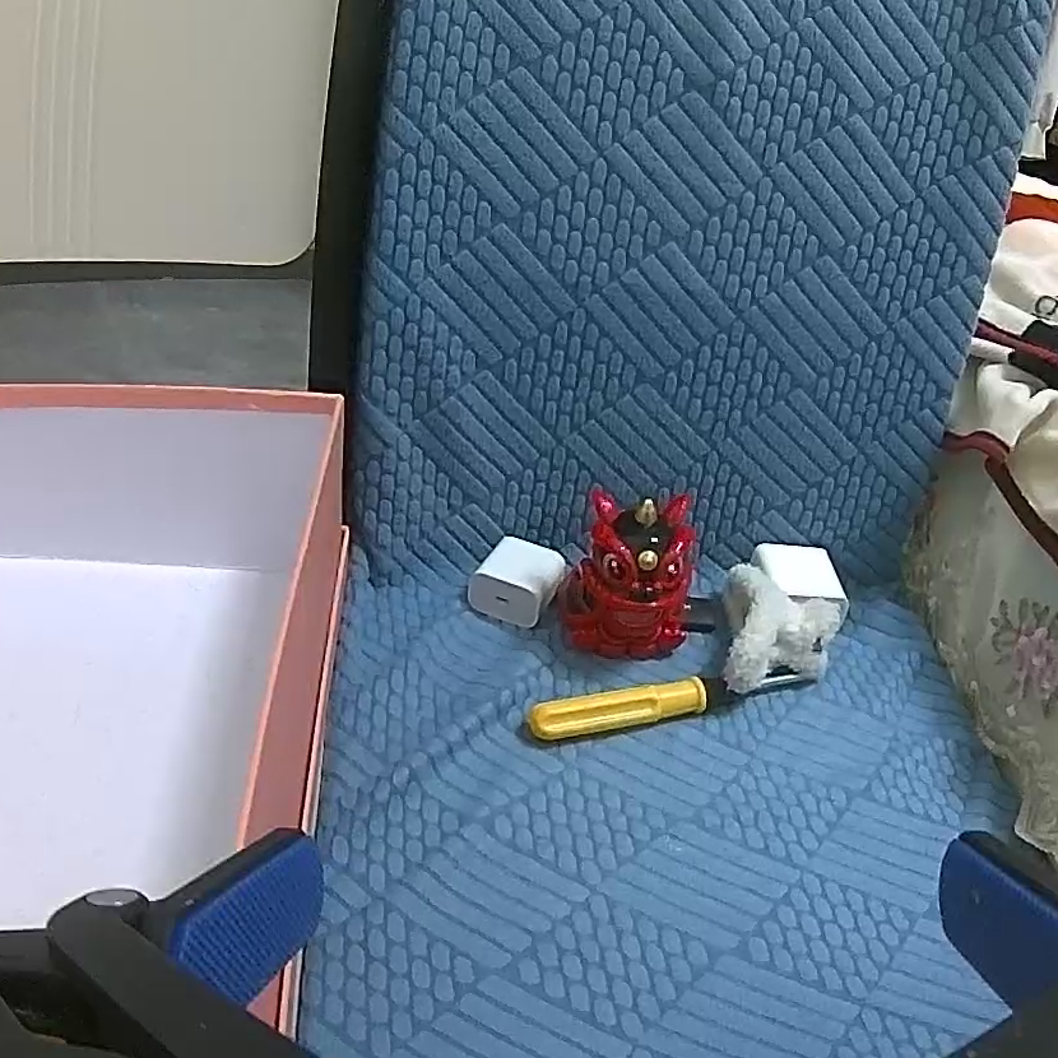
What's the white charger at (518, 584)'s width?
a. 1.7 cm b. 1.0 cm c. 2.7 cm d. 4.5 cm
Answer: d. 4.5 cm
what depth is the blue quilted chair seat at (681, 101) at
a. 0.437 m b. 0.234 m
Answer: a. 0.437 m
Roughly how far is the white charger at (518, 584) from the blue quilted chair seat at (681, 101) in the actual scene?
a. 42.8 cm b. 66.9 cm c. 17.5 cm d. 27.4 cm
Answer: d. 27.4 cm
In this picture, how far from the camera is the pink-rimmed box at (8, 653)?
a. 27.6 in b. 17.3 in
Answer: b. 17.3 in
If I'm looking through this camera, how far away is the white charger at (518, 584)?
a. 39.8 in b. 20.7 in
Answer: b. 20.7 in
